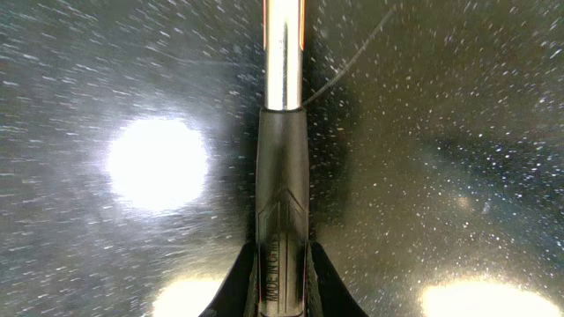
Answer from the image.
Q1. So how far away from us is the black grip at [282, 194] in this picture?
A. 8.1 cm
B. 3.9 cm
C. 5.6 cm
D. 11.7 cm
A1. A.

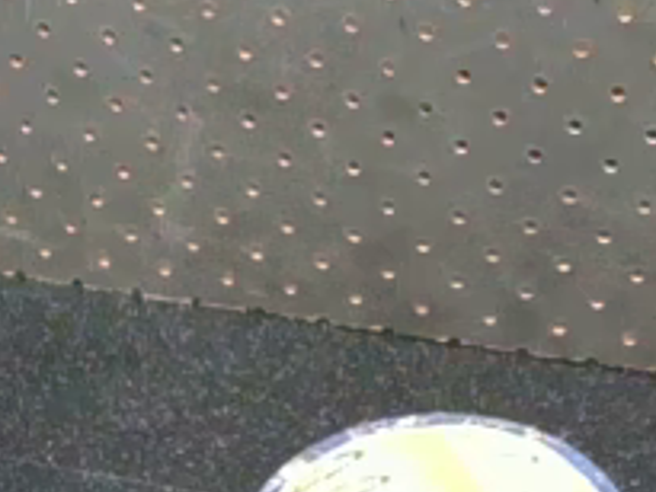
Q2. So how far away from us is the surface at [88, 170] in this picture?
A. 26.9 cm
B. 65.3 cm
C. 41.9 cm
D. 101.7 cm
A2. C.

